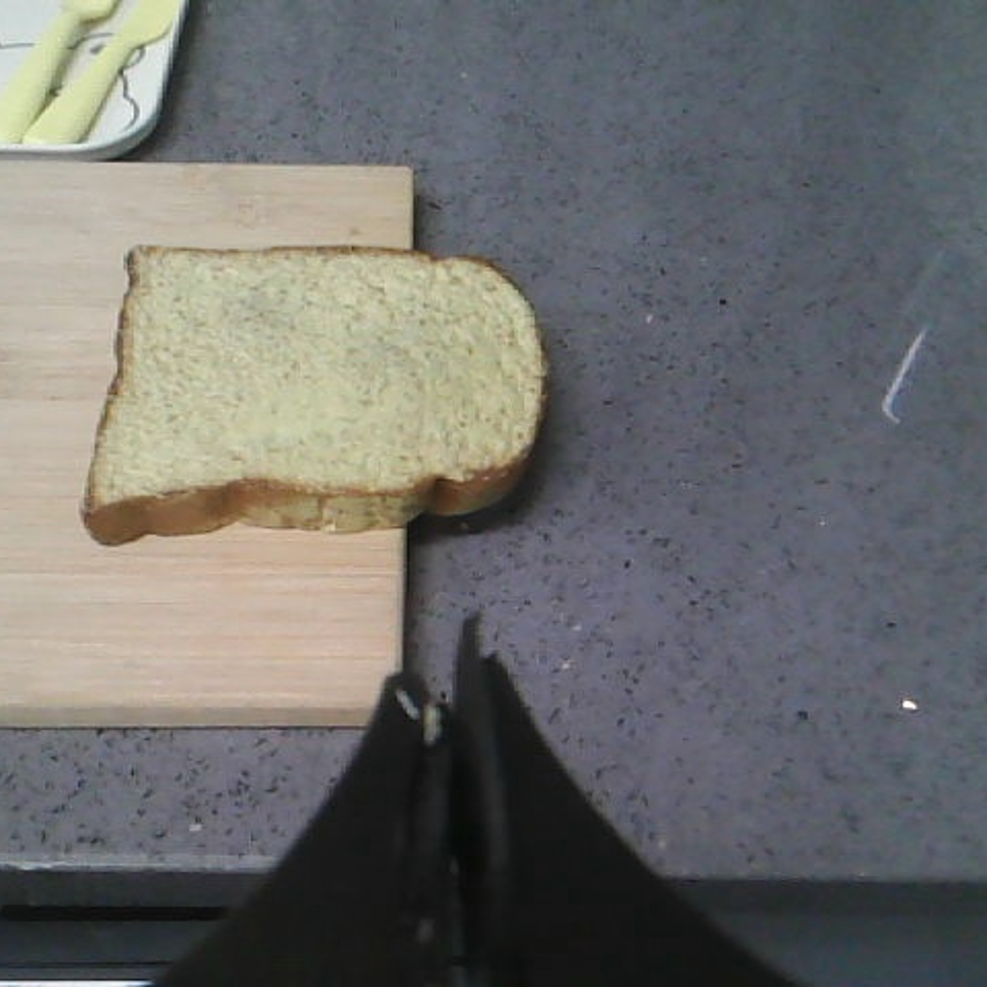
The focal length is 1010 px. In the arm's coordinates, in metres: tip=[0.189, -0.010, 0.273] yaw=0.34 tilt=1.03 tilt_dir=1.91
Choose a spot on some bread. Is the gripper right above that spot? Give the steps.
Bread: pixel (315, 393)
Going straight down, the gripper lands: below the image
Gap right in the image: about -0.041 m
Gap up in the image: about 0.171 m
Image right, in the arm's axes = (cos(yaw), sin(yaw)) = (cos(0.34), sin(0.34)) = (0.943, 0.333)
Image up, in the arm's axes = (-sin(yaw), cos(yaw)) = (-0.333, 0.943)
Move = gap right * image right + gap up * image up = -0.041 * (0.943, 0.333) + 0.171 * (-0.333, 0.943) = (-0.096, 0.148) m
Target = tip + move = (0.189, -0.010) + (-0.096, 0.148) = (0.093, 0.138) m
Length of the move = sqrt((-0.096)^2 + 0.148^2) = 0.176 m
Lined up (within 0.02 m)? 0.176 >= 0.02, so no
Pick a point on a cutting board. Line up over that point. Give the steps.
Cutting board: pixel (25, 432)
Going straight down, the gripper lands: below the image
Gap right in the image: about -0.137 m
Gap up in the image: about 0.168 m
Image right, in the arm's axes = (cos(yaw), sin(yaw)) = (cos(0.34), sin(0.34)) = (0.943, 0.333)
Image up, in the arm's axes = (-sin(yaw), cos(yaw)) = (-0.333, 0.943)
Move = gap right * image right + gap up * image up = -0.137 * (0.943, 0.333) + 0.168 * (-0.333, 0.943) = (-0.185, 0.113) m
Target = tip + move = (0.189, -0.010) + (-0.185, 0.113) = (0.004, 0.103) m
Length of the move = sqrt((-0.185)^2 + 0.113^2) = 0.217 m
Lined up before moving (within 0.02 m)? 0.217 >= 0.02, so no
